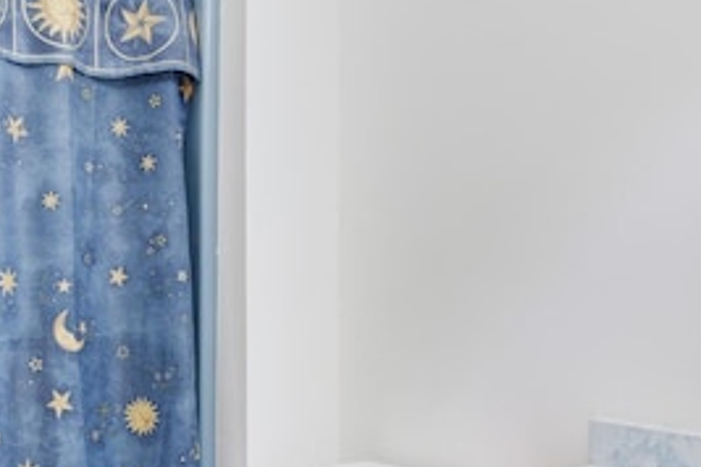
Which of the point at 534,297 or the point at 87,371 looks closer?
the point at 534,297

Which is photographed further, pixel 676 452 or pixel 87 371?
pixel 87 371

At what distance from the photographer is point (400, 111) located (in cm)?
177

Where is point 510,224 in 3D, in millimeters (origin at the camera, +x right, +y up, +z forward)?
(299, 9, 1491)

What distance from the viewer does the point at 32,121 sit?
1.71m

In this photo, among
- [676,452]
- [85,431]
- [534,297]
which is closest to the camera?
[676,452]

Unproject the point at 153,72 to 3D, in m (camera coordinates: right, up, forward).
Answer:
(-0.48, 0.38, 1.88)

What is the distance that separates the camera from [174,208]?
187 cm

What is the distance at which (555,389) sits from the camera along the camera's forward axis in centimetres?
139

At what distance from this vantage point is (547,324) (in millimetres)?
1413

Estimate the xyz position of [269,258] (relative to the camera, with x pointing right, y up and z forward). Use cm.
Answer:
(-20, -7, 180)

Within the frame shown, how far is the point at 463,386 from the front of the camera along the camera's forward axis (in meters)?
1.55

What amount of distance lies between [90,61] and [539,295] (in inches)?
45.4

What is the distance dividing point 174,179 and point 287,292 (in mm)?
395

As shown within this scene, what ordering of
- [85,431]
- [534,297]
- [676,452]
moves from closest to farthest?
[676,452] < [534,297] < [85,431]

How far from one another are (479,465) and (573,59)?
30.8 inches

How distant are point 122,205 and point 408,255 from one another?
0.70 metres

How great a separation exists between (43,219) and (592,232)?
1.16m

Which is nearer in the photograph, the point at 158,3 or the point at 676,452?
the point at 676,452

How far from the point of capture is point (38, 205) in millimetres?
1686

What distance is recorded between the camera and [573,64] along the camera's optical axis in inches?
55.9

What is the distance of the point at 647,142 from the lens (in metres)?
1.30

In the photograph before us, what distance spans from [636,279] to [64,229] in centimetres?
119
